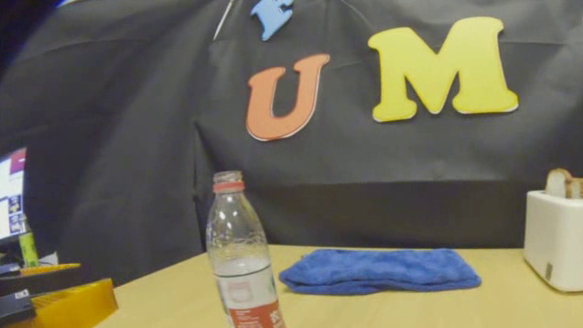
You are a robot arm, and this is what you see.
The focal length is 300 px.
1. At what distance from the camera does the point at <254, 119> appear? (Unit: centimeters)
93.5 cm, roughly.
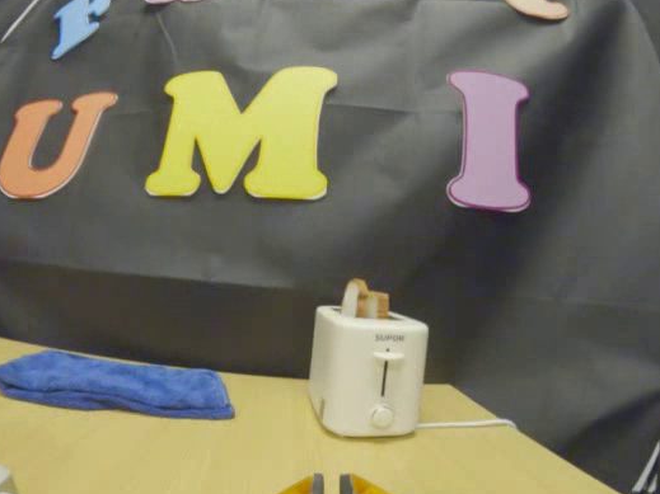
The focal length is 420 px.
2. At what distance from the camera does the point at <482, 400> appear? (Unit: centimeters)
68.9 cm, roughly.
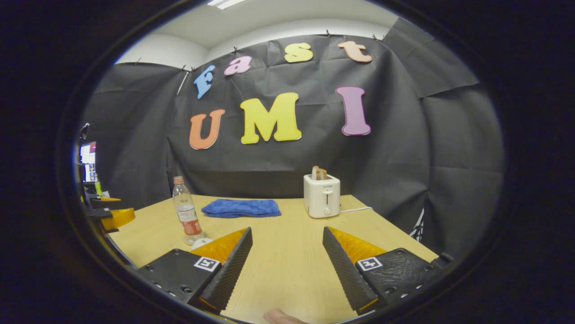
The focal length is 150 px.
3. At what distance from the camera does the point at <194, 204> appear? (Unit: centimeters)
71.9 cm, roughly.
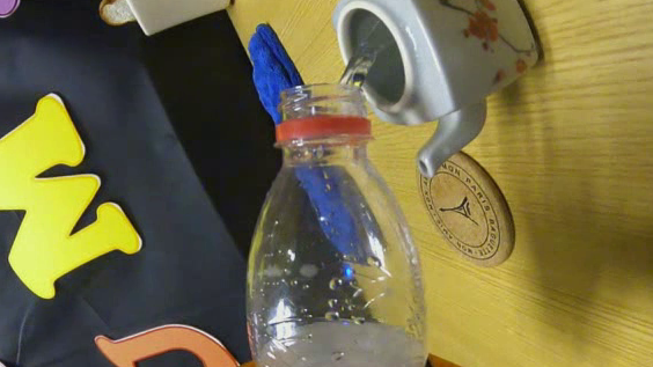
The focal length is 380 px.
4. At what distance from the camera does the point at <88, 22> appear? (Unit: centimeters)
48.7 cm, roughly.
